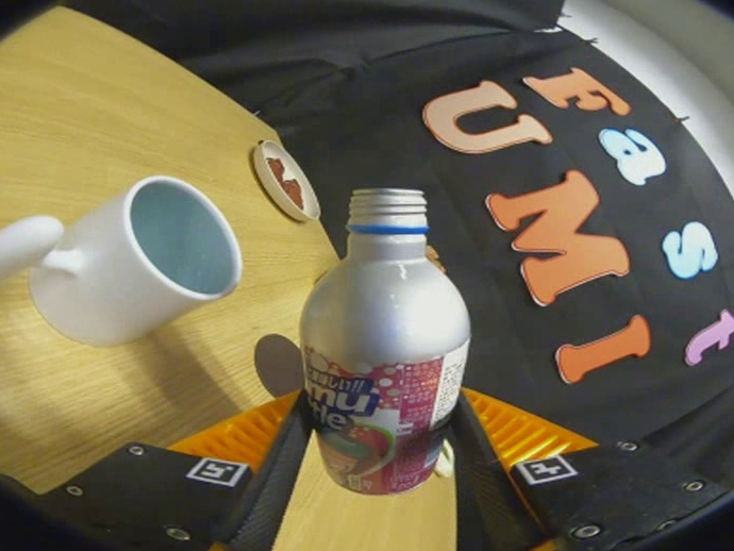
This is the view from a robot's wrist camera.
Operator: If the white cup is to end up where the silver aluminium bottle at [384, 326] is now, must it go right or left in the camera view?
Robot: right
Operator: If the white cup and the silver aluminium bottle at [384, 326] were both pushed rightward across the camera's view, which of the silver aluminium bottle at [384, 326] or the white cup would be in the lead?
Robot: the silver aluminium bottle
